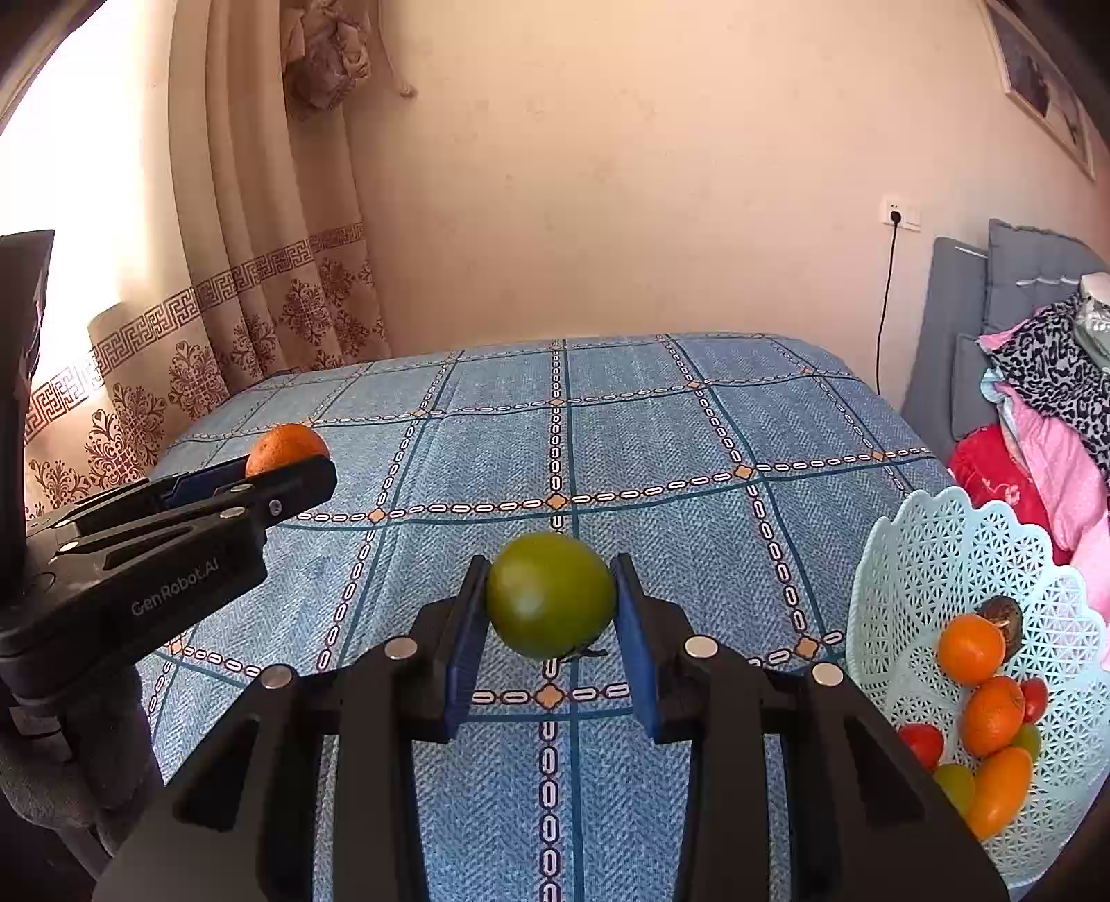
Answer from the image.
(1) From the camera, how far is the green fruit at pixel (x=549, y=590) in centimeters?
Solution: 10.1
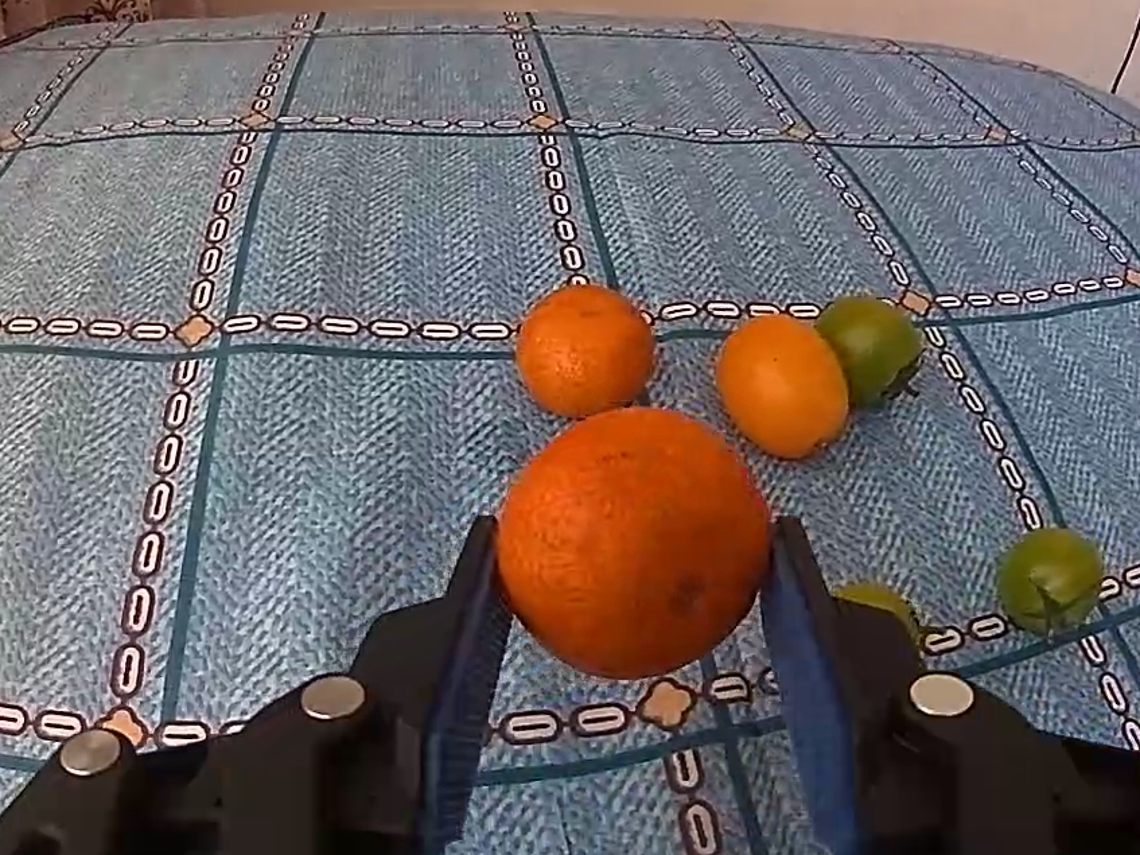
(2) From the camera, how far is the blue cloth at pixel (x=119, y=379) in centimeters?
Solution: 21.3
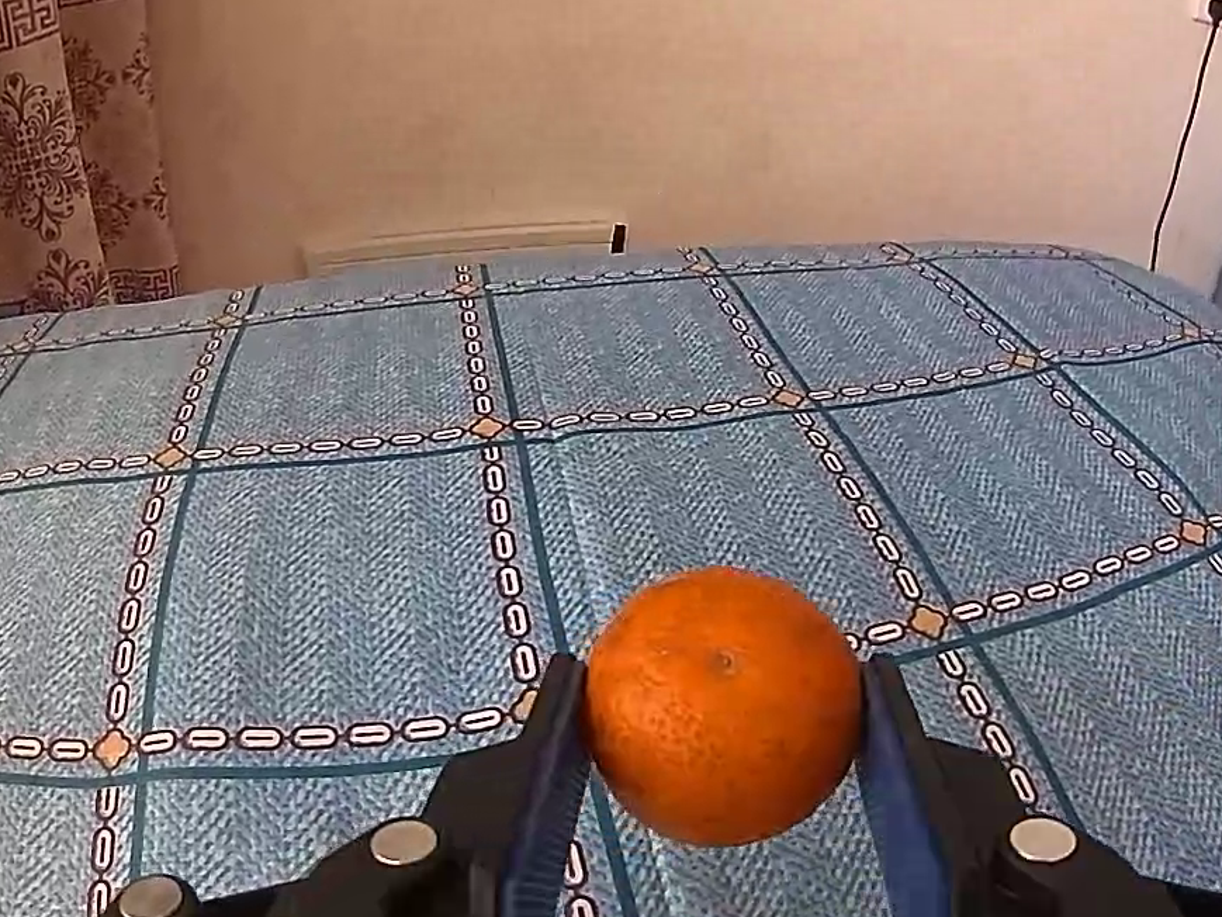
(3) From the camera, how far is the blue patterned cloth in centimeters?
Solution: 24.3
